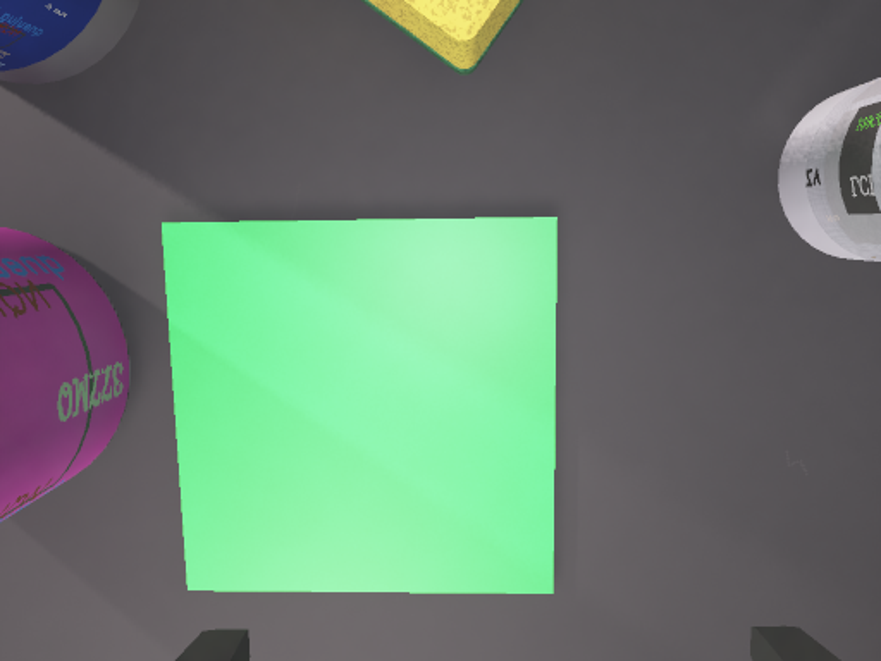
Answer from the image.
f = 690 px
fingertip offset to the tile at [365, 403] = left 0.03 m / up 0.02 m / forward 0.08 m
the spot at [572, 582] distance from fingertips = 0.10 m
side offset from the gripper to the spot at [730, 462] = right 0.07 m
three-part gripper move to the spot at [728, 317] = right 0.07 m / up 0.04 m / forward 0.08 m
